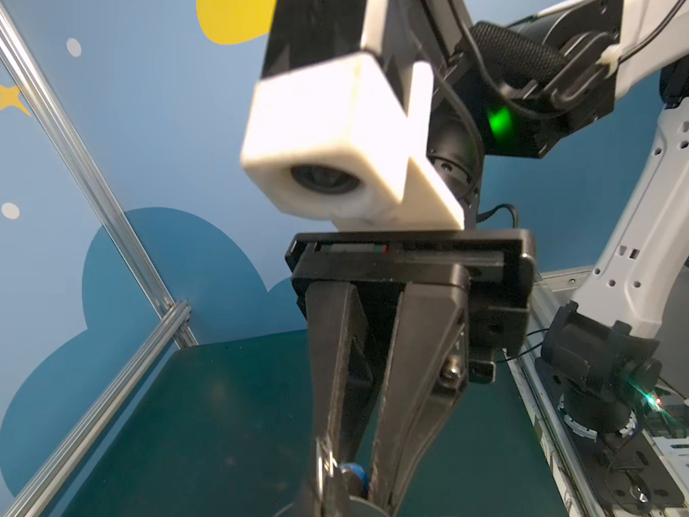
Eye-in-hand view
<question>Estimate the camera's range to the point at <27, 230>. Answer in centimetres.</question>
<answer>51.3cm</answer>
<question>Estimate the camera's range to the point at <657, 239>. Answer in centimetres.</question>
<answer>33.2cm</answer>
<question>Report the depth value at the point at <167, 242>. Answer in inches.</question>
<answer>27.0in</answer>
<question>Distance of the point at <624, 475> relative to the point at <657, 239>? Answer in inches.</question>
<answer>8.9in</answer>
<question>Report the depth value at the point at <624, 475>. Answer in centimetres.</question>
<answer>35.9cm</answer>
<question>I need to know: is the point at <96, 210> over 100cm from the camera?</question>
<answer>no</answer>
